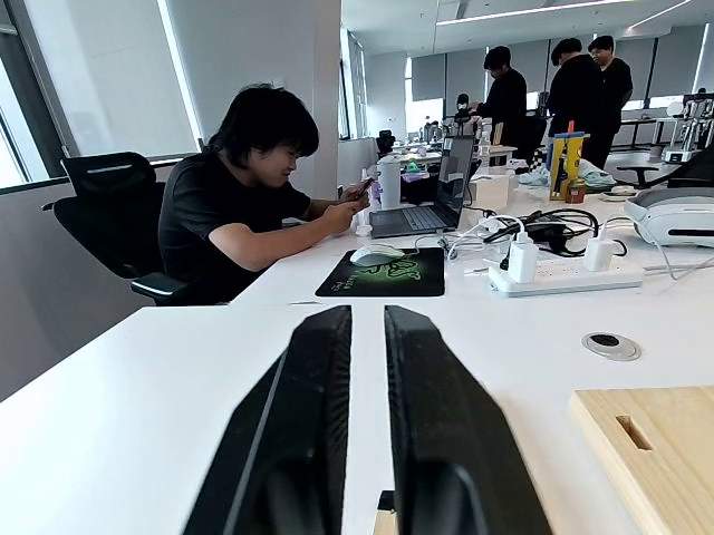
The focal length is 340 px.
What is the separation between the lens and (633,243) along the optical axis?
27.83 inches

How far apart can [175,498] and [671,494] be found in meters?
0.371

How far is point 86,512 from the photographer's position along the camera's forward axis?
0.917 feet

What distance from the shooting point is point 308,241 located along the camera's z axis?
0.906 meters

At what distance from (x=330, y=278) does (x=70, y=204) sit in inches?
42.51

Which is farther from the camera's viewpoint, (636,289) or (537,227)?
(537,227)

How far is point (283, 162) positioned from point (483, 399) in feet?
3.343

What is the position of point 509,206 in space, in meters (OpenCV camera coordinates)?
(0.492, -0.291, 1.146)

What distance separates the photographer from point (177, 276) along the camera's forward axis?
1.012m

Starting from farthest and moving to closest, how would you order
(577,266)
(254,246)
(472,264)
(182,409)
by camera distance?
1. (254,246)
2. (472,264)
3. (577,266)
4. (182,409)

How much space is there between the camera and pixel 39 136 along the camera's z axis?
1.439 metres

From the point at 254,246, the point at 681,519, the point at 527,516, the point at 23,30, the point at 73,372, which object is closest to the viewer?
the point at 527,516

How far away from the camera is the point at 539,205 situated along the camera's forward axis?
1110 mm

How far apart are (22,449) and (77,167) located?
1241 mm

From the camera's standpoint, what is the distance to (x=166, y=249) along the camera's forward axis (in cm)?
98.6

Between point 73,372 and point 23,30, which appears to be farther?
point 23,30

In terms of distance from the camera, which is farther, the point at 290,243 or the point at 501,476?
the point at 290,243

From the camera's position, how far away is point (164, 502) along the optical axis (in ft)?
0.932

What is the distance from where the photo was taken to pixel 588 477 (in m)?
0.264

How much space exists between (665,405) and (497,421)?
0.335 metres

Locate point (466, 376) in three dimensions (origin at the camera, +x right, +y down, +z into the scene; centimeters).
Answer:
(2.0, 1.7, 6.7)

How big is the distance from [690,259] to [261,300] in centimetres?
78.6

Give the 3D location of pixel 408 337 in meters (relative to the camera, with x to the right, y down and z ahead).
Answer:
(0.010, 0.010, 0.075)
